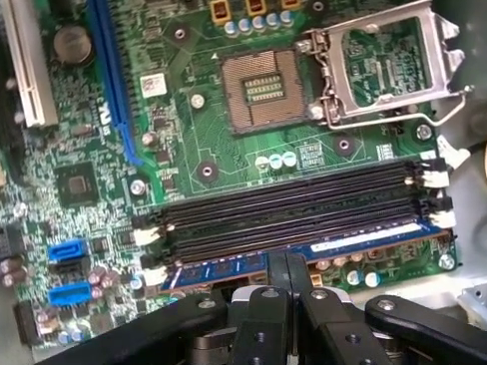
**The open CPU socket: which way does the ram have to move to get there, right or left?**
Left

**Against the ram, is the open CPU socket down or up in the picture?**
Up

**Is the open CPU socket more than 5 cm in width? Return a boolean.**
False

